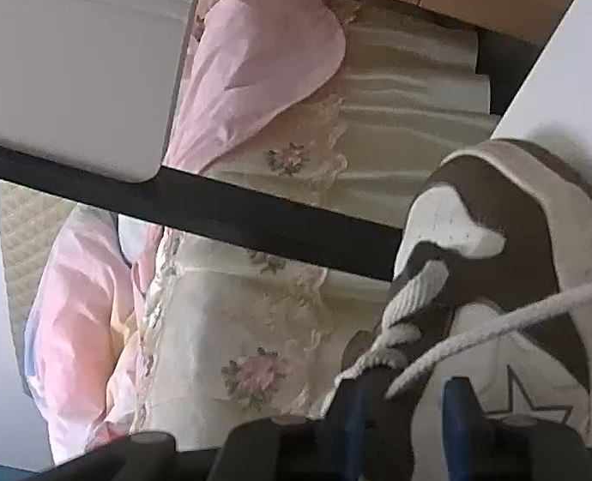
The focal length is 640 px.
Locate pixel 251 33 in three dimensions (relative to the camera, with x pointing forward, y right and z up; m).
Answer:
(0.962, -0.075, 0.320)

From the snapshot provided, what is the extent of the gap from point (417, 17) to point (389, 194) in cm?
51.9

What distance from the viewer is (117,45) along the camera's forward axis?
0.340 metres

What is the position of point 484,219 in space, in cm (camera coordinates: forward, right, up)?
(23.7, 7.1, 0.8)

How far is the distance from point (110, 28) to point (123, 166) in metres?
0.103

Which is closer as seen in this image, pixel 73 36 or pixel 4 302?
pixel 73 36

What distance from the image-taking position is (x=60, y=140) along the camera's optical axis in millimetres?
398

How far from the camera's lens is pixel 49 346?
3.715 ft

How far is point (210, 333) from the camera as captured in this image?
589 mm

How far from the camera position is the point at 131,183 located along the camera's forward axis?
42.1 cm

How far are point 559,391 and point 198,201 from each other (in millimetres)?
298

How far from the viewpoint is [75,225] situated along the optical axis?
1184 mm

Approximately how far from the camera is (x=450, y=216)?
0.817 ft

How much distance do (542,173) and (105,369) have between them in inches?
38.90

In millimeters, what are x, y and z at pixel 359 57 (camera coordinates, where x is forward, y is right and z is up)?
(969, 93, 287)

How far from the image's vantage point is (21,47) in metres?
0.346

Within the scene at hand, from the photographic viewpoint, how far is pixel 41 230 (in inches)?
65.50

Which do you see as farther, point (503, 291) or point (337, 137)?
point (337, 137)

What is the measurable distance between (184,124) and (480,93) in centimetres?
44.9

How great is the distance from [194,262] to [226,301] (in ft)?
0.223

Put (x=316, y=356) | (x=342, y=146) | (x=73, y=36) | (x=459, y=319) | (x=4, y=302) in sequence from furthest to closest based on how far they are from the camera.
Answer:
(x=4, y=302) → (x=342, y=146) → (x=316, y=356) → (x=73, y=36) → (x=459, y=319)

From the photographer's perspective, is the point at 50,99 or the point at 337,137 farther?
the point at 337,137

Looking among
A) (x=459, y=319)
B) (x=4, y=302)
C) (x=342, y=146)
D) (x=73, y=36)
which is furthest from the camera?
(x=4, y=302)
